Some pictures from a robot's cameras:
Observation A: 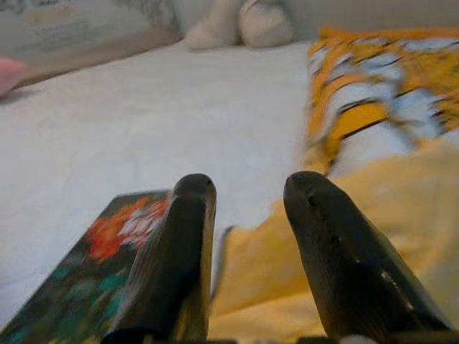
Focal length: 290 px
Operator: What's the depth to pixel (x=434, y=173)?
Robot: Maybe 0.171 metres.
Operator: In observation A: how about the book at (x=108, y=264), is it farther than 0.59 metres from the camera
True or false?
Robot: false
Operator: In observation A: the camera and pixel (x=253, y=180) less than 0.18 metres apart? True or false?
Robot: false
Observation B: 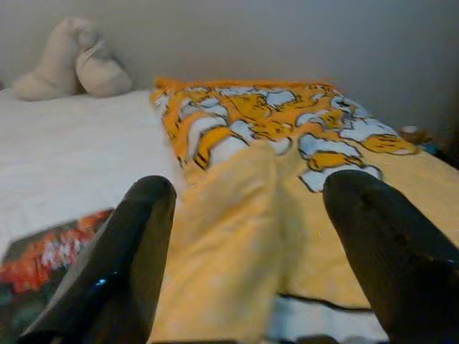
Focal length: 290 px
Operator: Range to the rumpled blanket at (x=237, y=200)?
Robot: Close to 0.289 metres.
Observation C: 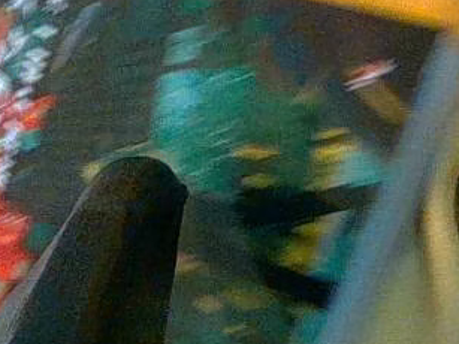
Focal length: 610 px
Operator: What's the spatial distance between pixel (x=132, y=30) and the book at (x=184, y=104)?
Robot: Looks like 0.028 metres.
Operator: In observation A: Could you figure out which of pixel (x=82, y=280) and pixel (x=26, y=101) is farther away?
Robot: That's pixel (x=26, y=101).
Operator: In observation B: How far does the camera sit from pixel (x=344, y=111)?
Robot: About 0.801 metres.
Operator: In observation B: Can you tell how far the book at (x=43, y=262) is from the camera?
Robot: Depth: 0.340 metres.
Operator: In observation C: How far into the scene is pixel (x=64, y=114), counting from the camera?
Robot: 0.152 metres.
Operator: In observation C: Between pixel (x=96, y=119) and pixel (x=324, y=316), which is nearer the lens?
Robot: Pixel (x=324, y=316) sits closer.
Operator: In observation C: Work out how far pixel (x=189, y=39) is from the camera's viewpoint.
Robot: The camera is 0.128 metres from pixel (x=189, y=39).
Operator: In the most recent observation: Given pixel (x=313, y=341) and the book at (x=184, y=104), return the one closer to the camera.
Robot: Pixel (x=313, y=341), by the look of it.
